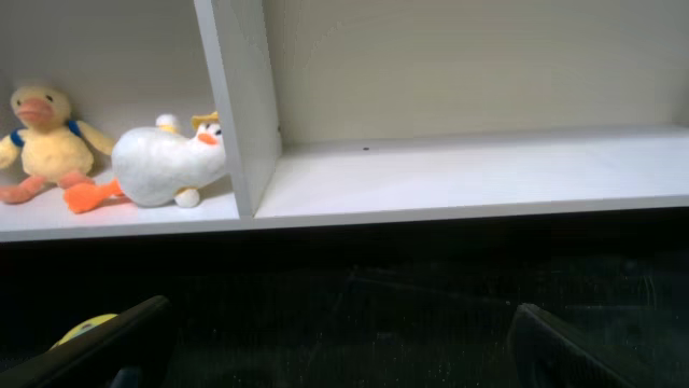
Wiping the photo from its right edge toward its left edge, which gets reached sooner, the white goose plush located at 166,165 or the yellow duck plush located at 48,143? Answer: The white goose plush
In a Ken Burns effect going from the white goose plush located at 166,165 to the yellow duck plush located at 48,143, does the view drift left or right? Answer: Left
